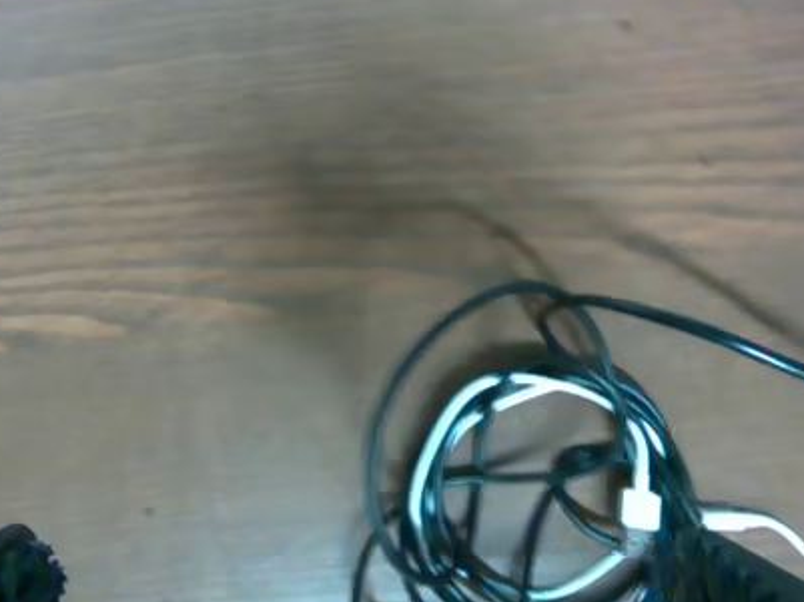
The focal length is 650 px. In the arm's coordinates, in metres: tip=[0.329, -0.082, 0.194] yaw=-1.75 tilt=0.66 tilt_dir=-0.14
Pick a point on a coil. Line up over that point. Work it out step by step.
Coil: at (536, 482)
Going straight down, the gripper lands at: (373, 507)
Offset right in the image ≈ 0.072 m
Offset up in the image ≈ 0.011 m
Image right, in the arm's axes = (cos(yaw), sin(yaw)) = (cos(-1.75), sin(-1.75)) = (-0.178, -0.984)
Image up, in the arm's axes = (-sin(yaw), cos(yaw)) = (0.984, -0.178)
Move = offset right × image right + offset up × image up = 0.072 × (-0.178, -0.984) + 0.011 × (0.984, -0.178) = (-0.002, -0.073) m
New position = tip + move = (0.329, -0.082) + (-0.002, -0.073) = (0.327, -0.155) m
Distance to move = √((-0.002)² + (-0.073)²) = 0.073 m
Already lined up (within 0.02 m)? 0.073 ≥ 0.02, so no
